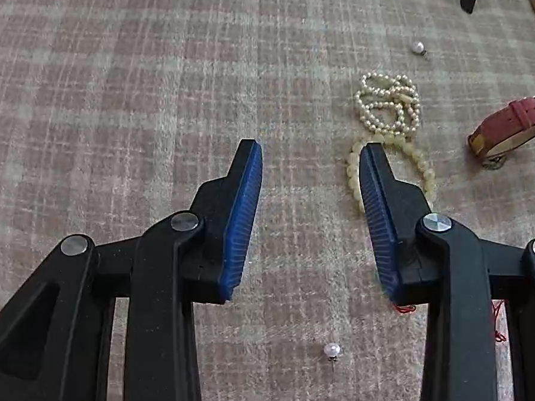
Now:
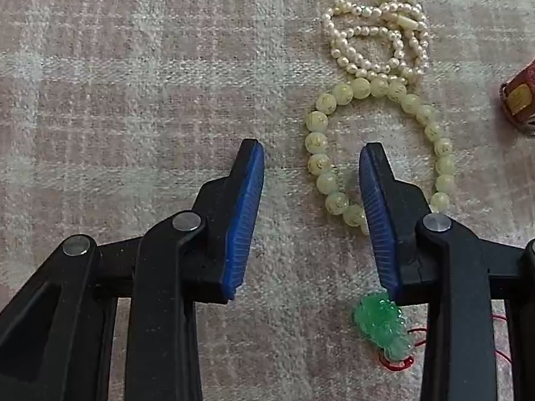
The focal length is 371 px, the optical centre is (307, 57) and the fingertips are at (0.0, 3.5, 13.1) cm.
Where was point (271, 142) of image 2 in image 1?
[326, 170]
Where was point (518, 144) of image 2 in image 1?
[481, 174]
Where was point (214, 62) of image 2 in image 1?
[290, 124]
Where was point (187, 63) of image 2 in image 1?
[274, 124]
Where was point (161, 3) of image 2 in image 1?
[254, 87]
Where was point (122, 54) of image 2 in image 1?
[232, 119]
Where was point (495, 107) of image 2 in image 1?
[465, 150]
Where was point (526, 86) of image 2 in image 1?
[482, 135]
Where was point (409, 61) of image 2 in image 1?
[407, 122]
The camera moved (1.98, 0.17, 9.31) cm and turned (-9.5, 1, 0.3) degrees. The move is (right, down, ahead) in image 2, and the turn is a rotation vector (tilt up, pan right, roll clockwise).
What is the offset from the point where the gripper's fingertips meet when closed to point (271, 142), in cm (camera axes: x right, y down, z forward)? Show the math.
Same point in image 1: (326, 170)
Lens distortion: small
Without the rotation = (326, 170) rotated by (9.5, -1, -0.3) degrees = (319, 105)
Parallax in x = 319 - 271 = 48 px
Pixels from centre = 319 - 307 = 12 px
Depth = (focal length · move right - pixels from centre · move ahead) / parallax = (371 · 1.98 - 12 · 9.31) / 48 = (734.58 - 111.72) / 48 = 622.86 / 48 = 13.0 cm
Right of the camera = (x - centre x) · depth / focal length = (271 - 307) · 13.0 / 371 = -1.3 cm
Down from the camera = (y - centre y) · depth / focal length = (142 - 57) · 13.0 / 371 = 3.0 cm
Offset = (right, down, depth) - fingertips = (-1.3, 3.0, 13.0) - (0.0, 3.5, 13.1) = (-1.3, -0.5, -0.1) cm
If I closed now, would that point be between the fingertips? yes
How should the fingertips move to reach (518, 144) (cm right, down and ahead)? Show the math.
Same point in image 1: (481, 174)
Lens distortion: noticeable, but triangulation still works here
Without the rotation = (481, 174) rotated by (9.5, -1, -0.3) degrees = (467, 108)
Parallax in x = 467 - 518 = -51 px
Pixels from centre = 467 - 307 = 160 px
Depth = (focal length · move right - pixels from centre · move ahead) / parallax = (371 · 1.98 - 160 · 9.31) / (-51) = (734.58 - 1489.6) / (-51) = -755.02 / (-51) = 14.8 cm
Right of the camera ≈ 9.7 cm
Down from the camera ≈ 4.1 cm
Offset = (right, down, depth) - fingertips = (9.7, 4.1, 14.8) - (0.0, 3.5, 13.1) = (9.7, 0.6, 1.7) cm
If I closed now, would that point be between the fingertips? no
